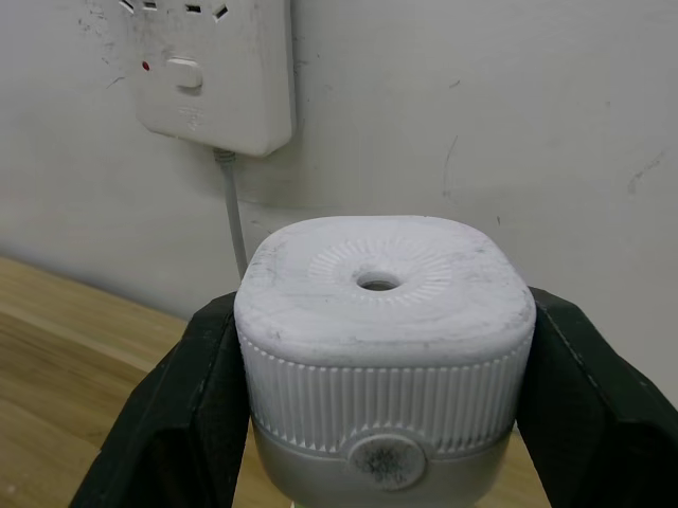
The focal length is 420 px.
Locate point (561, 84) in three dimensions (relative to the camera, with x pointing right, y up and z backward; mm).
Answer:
(88, 67, -161)

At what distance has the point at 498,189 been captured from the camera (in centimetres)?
19.4

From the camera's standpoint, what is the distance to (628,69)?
0.493 ft

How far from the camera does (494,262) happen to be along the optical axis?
8.7cm

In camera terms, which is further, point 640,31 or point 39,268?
point 39,268

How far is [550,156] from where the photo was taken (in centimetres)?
17.7

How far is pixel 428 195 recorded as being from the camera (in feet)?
0.687

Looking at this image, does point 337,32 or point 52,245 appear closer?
point 337,32

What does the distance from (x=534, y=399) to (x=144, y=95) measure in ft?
0.719

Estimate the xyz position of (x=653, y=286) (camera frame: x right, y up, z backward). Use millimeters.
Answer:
(145, -14, -190)

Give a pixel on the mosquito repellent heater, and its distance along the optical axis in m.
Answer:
[384, 332], 0.067 m

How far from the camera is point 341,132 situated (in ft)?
0.685

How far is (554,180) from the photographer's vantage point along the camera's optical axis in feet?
0.596

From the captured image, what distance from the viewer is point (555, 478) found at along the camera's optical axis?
2.80 inches

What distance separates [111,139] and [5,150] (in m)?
0.138

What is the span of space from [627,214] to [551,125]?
5.2 cm

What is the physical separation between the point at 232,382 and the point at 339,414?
0.021 meters
